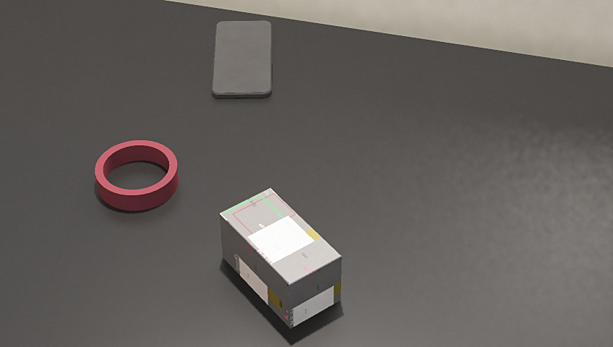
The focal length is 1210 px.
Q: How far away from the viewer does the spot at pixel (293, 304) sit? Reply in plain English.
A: The camera sees the spot at pixel (293, 304) at a depth of 1.22 m.
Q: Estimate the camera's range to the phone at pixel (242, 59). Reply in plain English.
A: Looking through the camera, the phone at pixel (242, 59) is about 1.56 m away.
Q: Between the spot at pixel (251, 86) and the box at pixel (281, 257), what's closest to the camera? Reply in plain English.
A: Out of the spot at pixel (251, 86) and the box at pixel (281, 257), closest to the camera is the box at pixel (281, 257).
